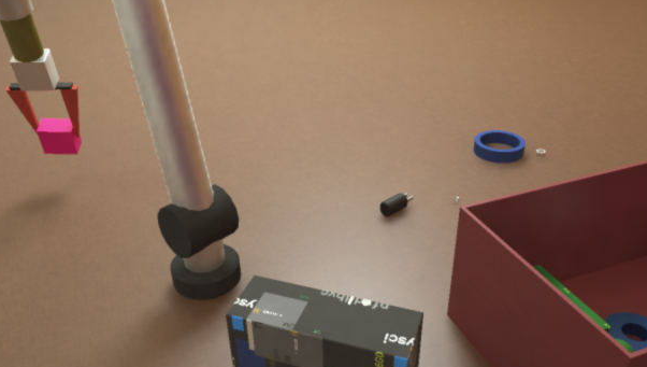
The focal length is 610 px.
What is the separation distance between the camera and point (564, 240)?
0.816 metres

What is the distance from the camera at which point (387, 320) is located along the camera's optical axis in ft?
1.668

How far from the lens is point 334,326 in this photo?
1.649 feet

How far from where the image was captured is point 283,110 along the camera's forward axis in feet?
4.634

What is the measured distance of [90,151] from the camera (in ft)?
4.105

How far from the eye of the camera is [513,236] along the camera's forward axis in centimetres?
77.4

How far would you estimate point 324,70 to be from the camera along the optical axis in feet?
5.374

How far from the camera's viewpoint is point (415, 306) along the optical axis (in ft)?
2.695

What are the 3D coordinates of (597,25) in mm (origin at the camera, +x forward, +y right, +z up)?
(1927, 844, 487)

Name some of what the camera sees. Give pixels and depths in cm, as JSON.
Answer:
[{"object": "charger", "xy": [394, 205], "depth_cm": 100.5}, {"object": "block", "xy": [58, 137], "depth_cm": 104.9}]
